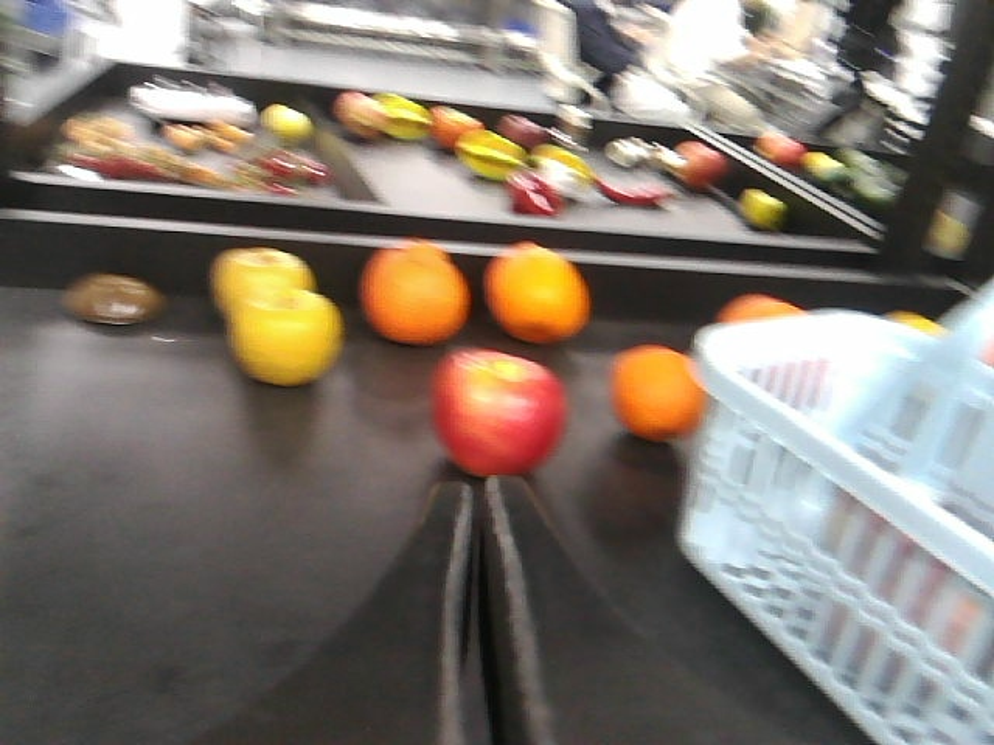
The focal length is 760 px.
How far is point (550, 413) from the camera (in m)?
0.54
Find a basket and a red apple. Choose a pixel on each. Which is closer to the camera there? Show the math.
Basket: pixel (836, 516), depth ≈ 39.2 cm
Red apple: pixel (357, 109), depth ≈ 137.3 cm
Compare the depths: 39.2 < 137.3
Closer: basket
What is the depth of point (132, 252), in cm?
72.5
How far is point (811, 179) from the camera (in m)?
1.58
